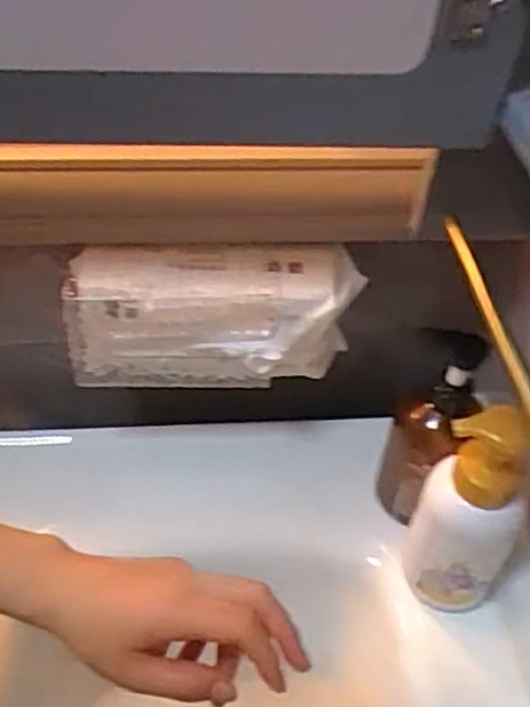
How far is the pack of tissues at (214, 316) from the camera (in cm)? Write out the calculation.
Edges: (61, 287), (366, 286)
Real size: about 26.0 cm
Apparent size = sqrt((366 - 61)^2 + (287 - 286)^2) = 305 px
Focal length: about 740 px
Depth = focal length * real size / apparent size = 740 * 26.0 / 305 = 63.1 cm
